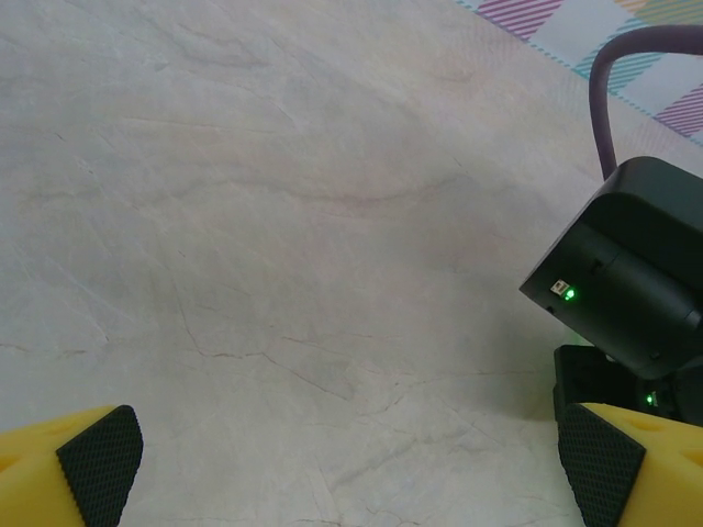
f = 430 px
The z-distance from the camera to the spot at pixel x=537, y=477 is 12.0 inches.
The range from the camera to the spot at pixel x=586, y=171 is 19.4 inches.
Seen from the camera, the spot at pixel x=345, y=59 lies at a depth of 15.3 inches.
The distance between the lens and the spot at pixel x=650, y=337 is 6.1 inches.
The camera is separated from the spot at pixel x=317, y=404 by 10.1 inches.
The distance between the lens and the spot at pixel x=188, y=313 is 9.7 inches.
In this image, the depth of the spot at pixel x=181, y=461 is roughly 8.5 inches.
